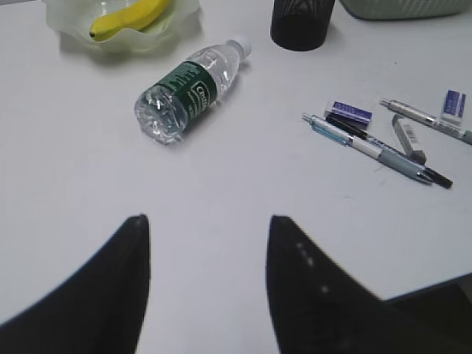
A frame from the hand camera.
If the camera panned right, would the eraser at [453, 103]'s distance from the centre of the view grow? no
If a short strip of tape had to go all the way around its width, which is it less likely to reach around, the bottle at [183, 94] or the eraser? the bottle
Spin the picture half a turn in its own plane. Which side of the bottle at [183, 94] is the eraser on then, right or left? left
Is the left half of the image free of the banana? no
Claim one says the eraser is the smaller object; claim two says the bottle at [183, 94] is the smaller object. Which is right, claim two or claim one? claim one
